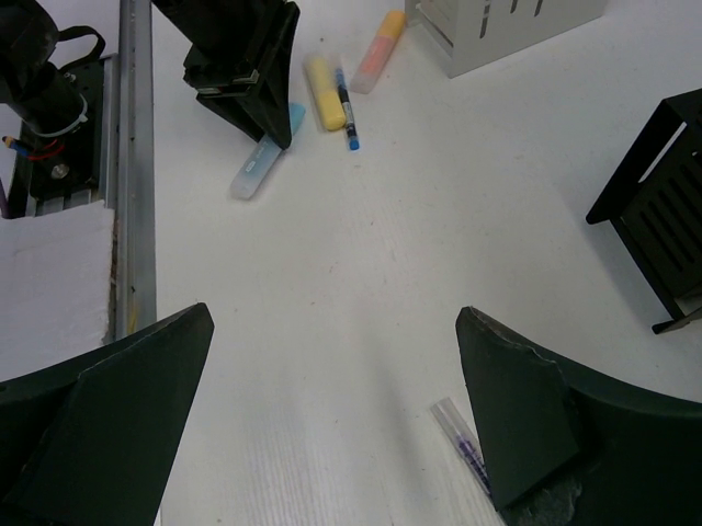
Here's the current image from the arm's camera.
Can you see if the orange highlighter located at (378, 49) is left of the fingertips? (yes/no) No.
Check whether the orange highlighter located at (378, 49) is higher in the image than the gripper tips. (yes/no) Yes.
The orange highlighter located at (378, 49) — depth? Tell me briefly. Measured from the camera, the orange highlighter located at (378, 49) is 46.5 cm away.
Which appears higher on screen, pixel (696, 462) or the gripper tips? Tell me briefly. In the 2D image, the gripper tips appear higher than pixel (696, 462).
